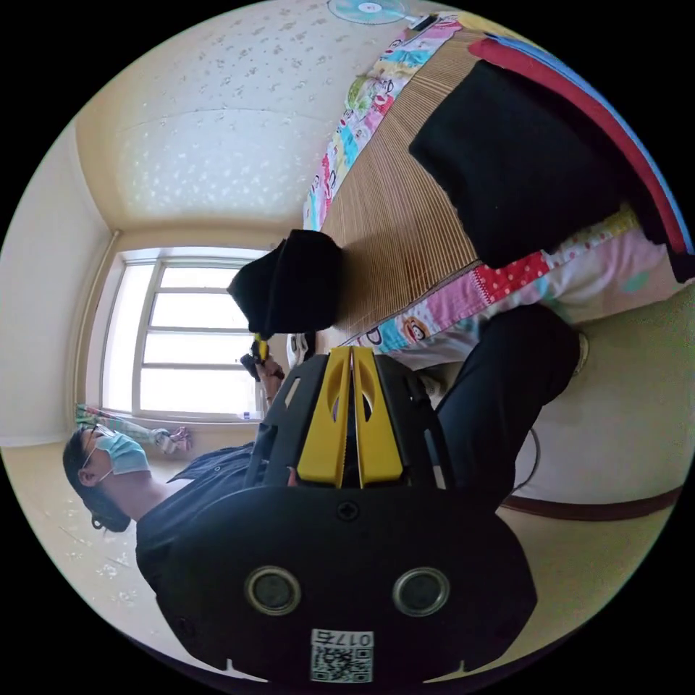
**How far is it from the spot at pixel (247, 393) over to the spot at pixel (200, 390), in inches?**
Approximately 20.3 in.

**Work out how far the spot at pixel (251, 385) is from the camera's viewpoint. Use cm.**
Approximately 202.7 cm.

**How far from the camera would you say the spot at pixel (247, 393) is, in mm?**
Approximately 1999 mm.

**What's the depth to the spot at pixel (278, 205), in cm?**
Approximately 178.5 cm.

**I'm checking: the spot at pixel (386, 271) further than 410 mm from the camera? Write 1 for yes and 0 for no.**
1

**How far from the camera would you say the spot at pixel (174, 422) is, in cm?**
Approximately 146.7 cm.

